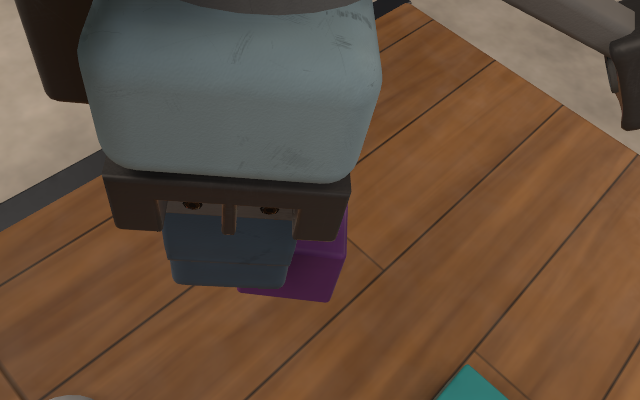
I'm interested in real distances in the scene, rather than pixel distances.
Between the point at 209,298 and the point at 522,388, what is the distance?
0.319 meters

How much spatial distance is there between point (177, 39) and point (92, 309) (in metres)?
0.492

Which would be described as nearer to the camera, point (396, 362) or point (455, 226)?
point (396, 362)

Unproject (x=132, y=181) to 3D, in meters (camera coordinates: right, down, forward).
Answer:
(-0.039, -0.004, 0.114)

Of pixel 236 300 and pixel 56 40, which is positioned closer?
pixel 56 40

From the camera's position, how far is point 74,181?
60.6 centimetres

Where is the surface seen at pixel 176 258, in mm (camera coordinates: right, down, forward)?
(-44, 18, 169)

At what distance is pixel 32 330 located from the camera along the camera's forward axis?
0.505 meters

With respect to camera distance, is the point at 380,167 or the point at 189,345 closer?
the point at 189,345

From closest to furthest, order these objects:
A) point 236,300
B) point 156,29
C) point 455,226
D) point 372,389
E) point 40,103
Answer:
point 156,29, point 372,389, point 236,300, point 455,226, point 40,103

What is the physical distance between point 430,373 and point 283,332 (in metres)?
0.148

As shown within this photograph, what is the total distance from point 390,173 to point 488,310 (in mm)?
198

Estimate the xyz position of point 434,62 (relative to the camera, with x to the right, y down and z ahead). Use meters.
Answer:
(0.168, -0.202, 0.811)

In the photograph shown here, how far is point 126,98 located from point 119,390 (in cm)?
45.5

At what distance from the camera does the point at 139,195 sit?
118 mm

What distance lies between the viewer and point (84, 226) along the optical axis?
1.886ft

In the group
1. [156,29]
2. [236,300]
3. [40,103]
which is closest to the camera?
[156,29]

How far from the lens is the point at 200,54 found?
9.1 centimetres

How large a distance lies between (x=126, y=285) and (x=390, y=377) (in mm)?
272

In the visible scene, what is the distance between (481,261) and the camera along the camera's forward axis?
24.27 inches

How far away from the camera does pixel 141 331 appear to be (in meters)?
0.518

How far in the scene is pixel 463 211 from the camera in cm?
65.5

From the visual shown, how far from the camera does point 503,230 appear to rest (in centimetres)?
64.6
